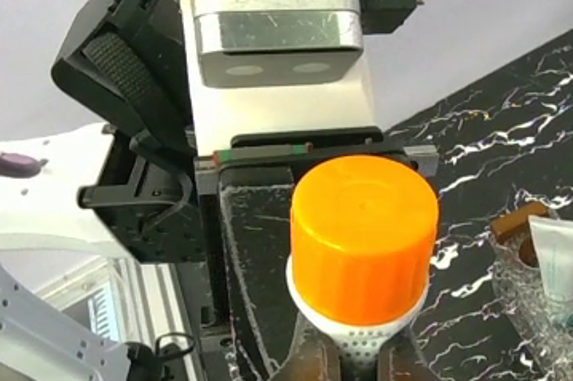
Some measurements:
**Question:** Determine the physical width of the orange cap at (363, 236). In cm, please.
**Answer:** My estimate is 2.5 centimetres.

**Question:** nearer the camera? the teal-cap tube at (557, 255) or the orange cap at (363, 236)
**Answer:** I'd say the orange cap.

